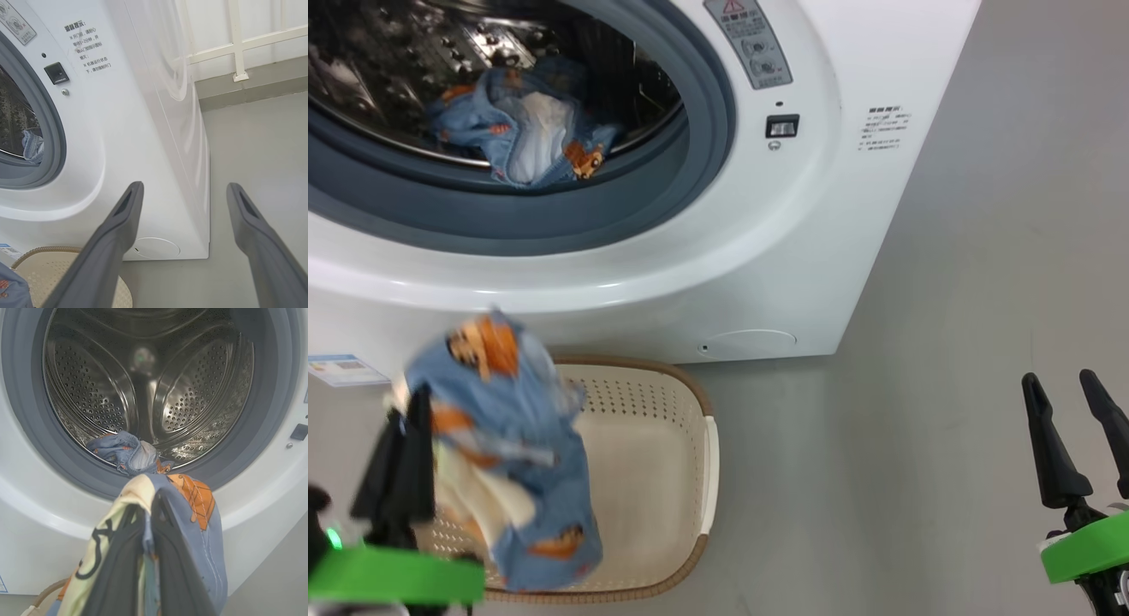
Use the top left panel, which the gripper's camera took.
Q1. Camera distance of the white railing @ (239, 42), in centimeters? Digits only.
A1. 84.1

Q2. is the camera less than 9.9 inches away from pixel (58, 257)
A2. no

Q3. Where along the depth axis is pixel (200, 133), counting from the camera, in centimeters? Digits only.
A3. 56.1

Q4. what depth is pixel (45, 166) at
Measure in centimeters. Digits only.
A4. 35.6

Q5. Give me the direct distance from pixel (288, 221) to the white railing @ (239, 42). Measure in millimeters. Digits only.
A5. 747

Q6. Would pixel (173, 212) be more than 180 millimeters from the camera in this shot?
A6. yes

